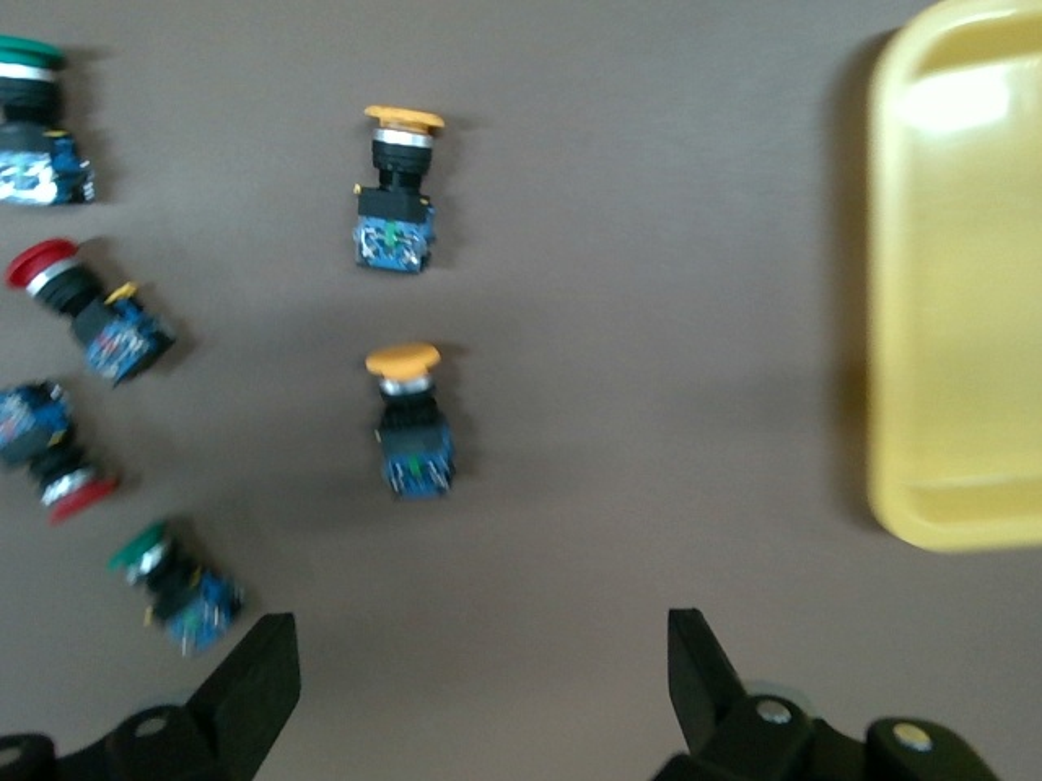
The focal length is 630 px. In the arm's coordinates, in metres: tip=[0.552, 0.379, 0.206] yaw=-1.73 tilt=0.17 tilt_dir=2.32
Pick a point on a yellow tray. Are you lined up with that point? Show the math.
Yellow tray: pixel (956, 88)
Where the gripper would land: (538, 411)
Error right in the picture ~ 0.201 m
Error up in the picture ~ 0.164 m
Picture right, in the arm's axes = (cos(yaw), sin(yaw)) = (cos(-1.73), sin(-1.73)) = (-0.159, -0.987)
Picture up, in the arm's axes = (-sin(yaw), cos(yaw)) = (0.987, -0.159)
Move = error right * picture right + error up * picture up = 0.201 * (-0.159, -0.987) + 0.164 * (0.987, -0.159) = (0.130, -0.224) m
Goal = tip + move = (0.552, 0.379) + (0.130, -0.224) = (0.682, 0.155) m
Distance to move = sqrt(0.130**2 + (-0.224)**2) = 0.259 m
Lined up (within 0.02 m)? 0.259 >= 0.02, so no
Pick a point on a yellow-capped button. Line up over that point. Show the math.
Yellow-capped button: pixel (402, 362)
Where the gripper would land: (538, 411)
Error right in the picture ~ -0.070 m
Error up in the picture ~ 0.033 m
Picture right, in the arm's axes = (cos(yaw), sin(yaw)) = (cos(-1.73), sin(-1.73)) = (-0.159, -0.987)
Picture up, in the arm's axes = (-sin(yaw), cos(yaw)) = (0.987, -0.159)
Move = error right * picture right + error up * picture up = -0.070 * (-0.159, -0.987) + 0.033 * (0.987, -0.159) = (0.044, 0.064) m
Goal = tip + move = (0.552, 0.379) + (0.044, 0.064) = (0.596, 0.443) m
Distance to move = sqrt(0.044**2 + 0.064**2) = 0.078 m
Lined up before moving (within 0.02 m)? 0.078 >= 0.02, so no
